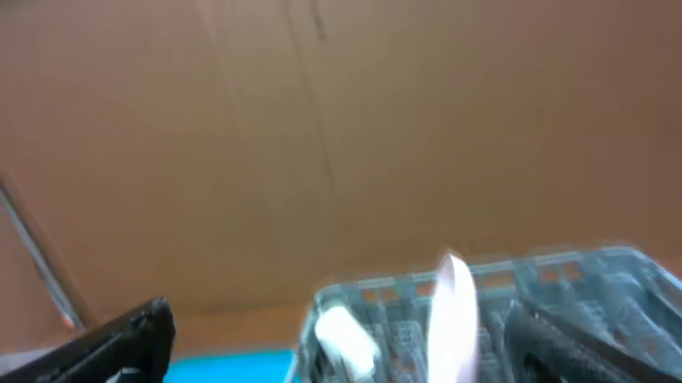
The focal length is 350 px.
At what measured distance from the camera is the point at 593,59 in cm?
53.5

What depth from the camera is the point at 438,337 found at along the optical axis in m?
0.474

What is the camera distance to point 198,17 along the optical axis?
2.036 feet

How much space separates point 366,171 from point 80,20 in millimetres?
628

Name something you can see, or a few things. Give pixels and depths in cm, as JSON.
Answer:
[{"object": "rack", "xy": [597, 278], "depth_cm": 50.8}]

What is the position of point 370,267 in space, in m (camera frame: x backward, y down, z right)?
(-0.729, 0.164, 0.068)

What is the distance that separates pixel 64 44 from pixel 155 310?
851 millimetres

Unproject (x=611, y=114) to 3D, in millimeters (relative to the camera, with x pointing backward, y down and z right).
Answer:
(-557, -123, 444)

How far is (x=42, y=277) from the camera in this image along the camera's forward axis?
38.69 inches

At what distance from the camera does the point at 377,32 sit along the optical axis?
1.892 ft

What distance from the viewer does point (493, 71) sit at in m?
0.566

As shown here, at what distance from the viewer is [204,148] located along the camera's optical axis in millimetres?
709

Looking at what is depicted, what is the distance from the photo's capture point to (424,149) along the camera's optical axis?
629 mm

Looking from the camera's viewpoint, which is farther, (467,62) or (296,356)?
(467,62)

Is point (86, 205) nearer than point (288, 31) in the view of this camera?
No

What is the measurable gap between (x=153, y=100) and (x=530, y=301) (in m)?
0.776

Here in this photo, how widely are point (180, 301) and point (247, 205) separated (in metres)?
0.347

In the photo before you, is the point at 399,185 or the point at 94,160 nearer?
the point at 399,185
